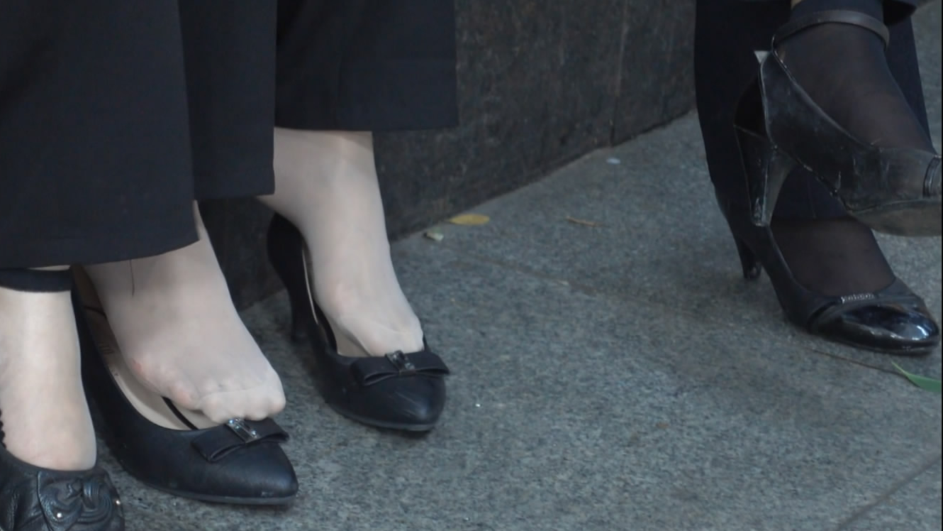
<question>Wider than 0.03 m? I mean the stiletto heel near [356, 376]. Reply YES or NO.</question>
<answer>YES</answer>
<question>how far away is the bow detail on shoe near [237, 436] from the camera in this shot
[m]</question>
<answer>approx. 1.26 m</answer>
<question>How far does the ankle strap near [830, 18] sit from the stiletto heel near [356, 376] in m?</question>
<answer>approx. 0.40 m</answer>
